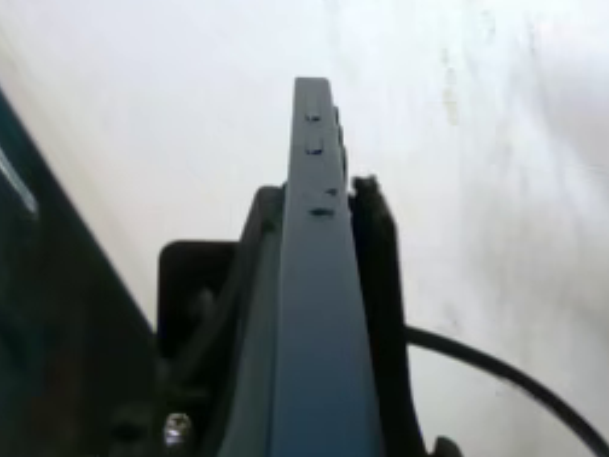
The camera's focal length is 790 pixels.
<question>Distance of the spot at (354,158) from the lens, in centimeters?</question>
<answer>The depth is 47.2 cm.</answer>
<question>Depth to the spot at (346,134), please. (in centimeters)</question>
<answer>Looks like 46.0 cm.</answer>
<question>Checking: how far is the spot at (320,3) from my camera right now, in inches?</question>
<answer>It's 16.0 in away.</answer>
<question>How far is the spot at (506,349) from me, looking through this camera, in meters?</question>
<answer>Roughly 0.617 m.</answer>
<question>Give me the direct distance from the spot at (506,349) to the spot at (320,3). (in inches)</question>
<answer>13.2 in or so.</answer>
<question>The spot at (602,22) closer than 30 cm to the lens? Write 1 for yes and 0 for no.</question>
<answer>0</answer>
